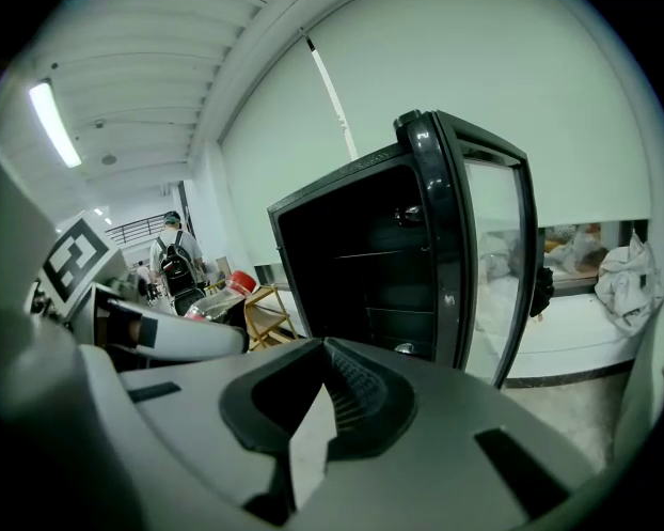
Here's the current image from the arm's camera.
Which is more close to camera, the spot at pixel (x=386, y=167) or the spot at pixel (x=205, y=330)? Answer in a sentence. That would be the spot at pixel (x=205, y=330).
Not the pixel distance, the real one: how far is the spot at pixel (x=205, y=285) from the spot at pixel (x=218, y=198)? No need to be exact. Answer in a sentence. I'd say 1.2 meters.
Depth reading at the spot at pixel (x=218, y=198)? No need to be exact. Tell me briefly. Maybe 1.7 meters.
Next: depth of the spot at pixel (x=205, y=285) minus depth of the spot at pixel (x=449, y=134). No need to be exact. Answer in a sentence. The spot at pixel (x=205, y=285) is farther by 1.2 meters.
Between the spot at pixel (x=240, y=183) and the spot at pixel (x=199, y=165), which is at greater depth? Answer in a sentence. The spot at pixel (x=199, y=165) is farther.
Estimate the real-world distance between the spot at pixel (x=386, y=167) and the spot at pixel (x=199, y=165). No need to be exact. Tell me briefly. Roughly 3.0 meters in a straight line.
